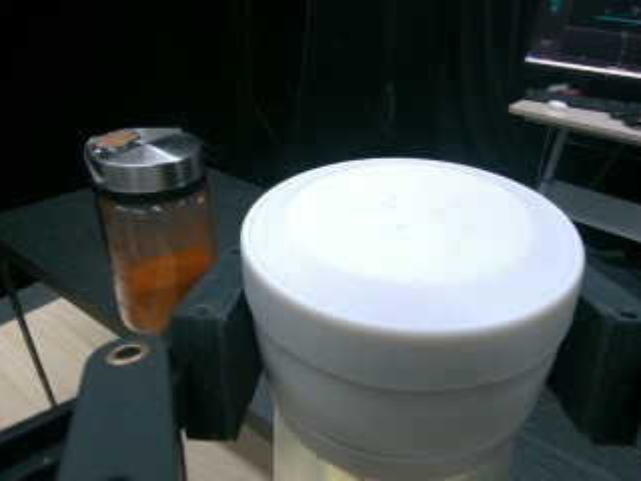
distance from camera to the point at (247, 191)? 16.0 inches.
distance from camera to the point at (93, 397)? 2.4 inches.
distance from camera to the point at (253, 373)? 3.3 inches.
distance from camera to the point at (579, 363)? 2.9 inches.
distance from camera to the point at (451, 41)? 80.6 inches.
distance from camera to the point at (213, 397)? 2.9 inches.
